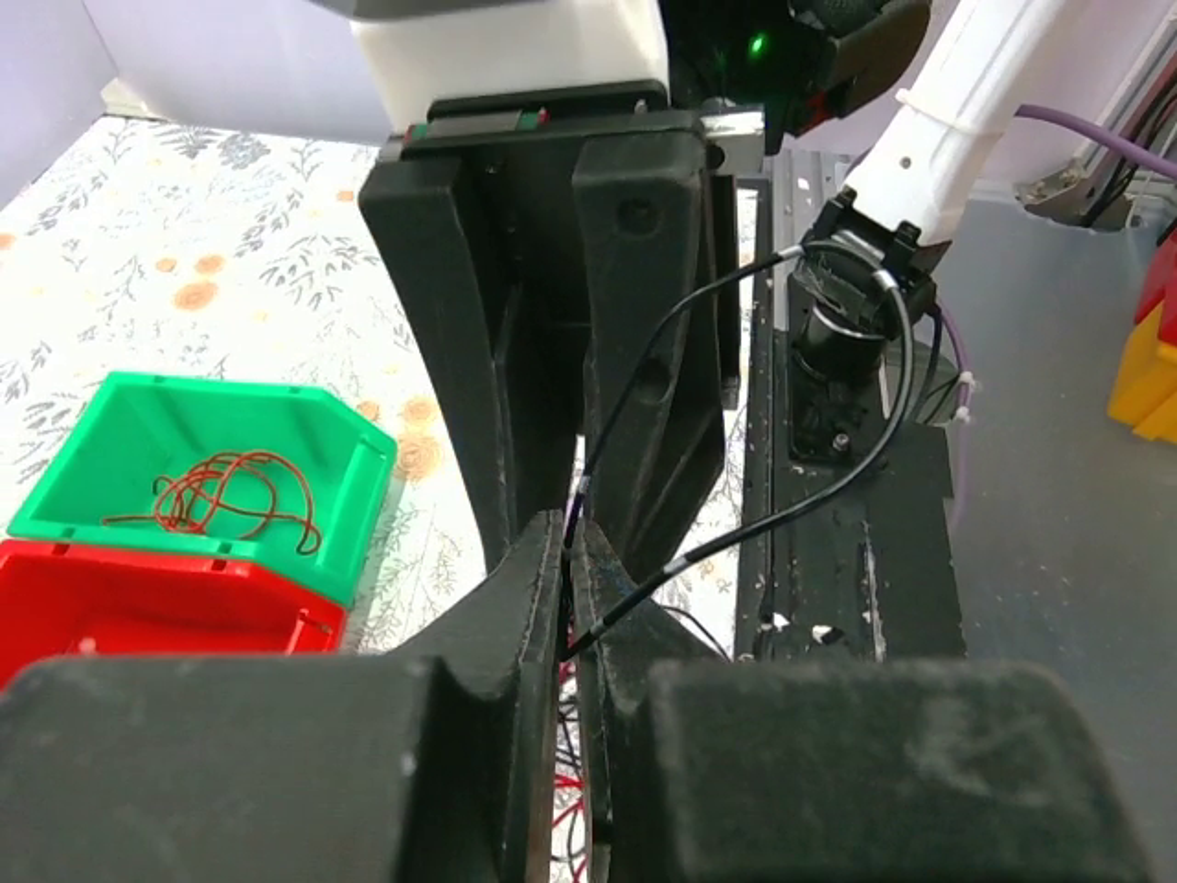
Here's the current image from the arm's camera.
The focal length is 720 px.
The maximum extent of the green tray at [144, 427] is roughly 7.3 inches.
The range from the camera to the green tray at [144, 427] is 18.8 inches.
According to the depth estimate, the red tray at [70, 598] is 16.4 inches from the camera.
